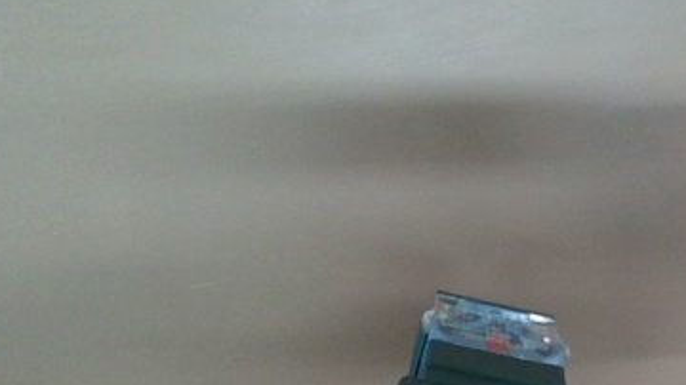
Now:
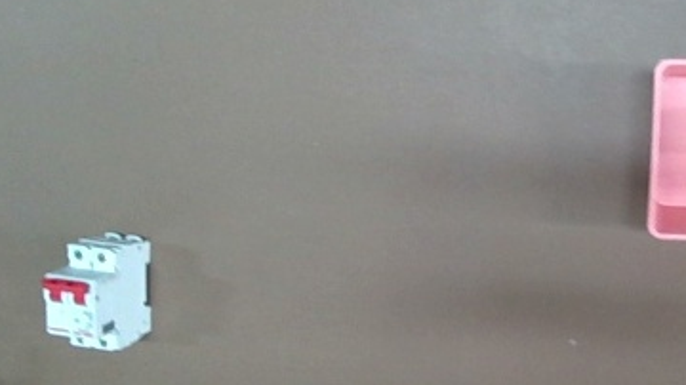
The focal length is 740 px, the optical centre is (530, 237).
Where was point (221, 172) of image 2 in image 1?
[44, 354]
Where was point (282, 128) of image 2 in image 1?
[149, 266]
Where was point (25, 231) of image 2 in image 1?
out of view
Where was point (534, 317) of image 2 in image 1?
out of view
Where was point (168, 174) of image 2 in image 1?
out of view
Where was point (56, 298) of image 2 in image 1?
out of view
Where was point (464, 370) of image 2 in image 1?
out of view
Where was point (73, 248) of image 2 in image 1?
out of view
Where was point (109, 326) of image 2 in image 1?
out of view
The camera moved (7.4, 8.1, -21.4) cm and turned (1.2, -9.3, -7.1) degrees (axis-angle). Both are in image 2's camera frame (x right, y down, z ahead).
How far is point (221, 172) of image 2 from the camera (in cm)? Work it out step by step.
Match in image 1: (44, 354)
Lens distortion: small
Corrected for the turn = (44, 354) rotated by (-1.2, 9.3, 7.1) degrees = (189, 310)
Parallax in y = 310 - 172 = 138 px
Pixels from centre = 310 - 237 = 73 px
Depth = (focal length * move down - pixels from centre * move ahead) / parallax = (740 * 8.1 - 73 * (-21.4)) / 138 = (5994 - (-1562.2)) / 138 = 7556.2 / 138 = 54.8 cm
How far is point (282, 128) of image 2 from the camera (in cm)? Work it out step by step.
Match in image 1: (149, 266)
Lens distortion: small
Corrected for the turn = (149, 266) rotated by (-1.2, 9.3, 7.1) degrees = (288, 242)
Parallax in y = 242 - 128 = 114 px
Pixels from centre = 242 - 237 = 5 px
Depth = (focal length * move down - pixels from centre * move ahead) / parallax = (740 * 8.1 - 5 * (-21.4)) / 114 = (5994 - (-107)) / 114 = 6101 / 114 = 53.5 cm
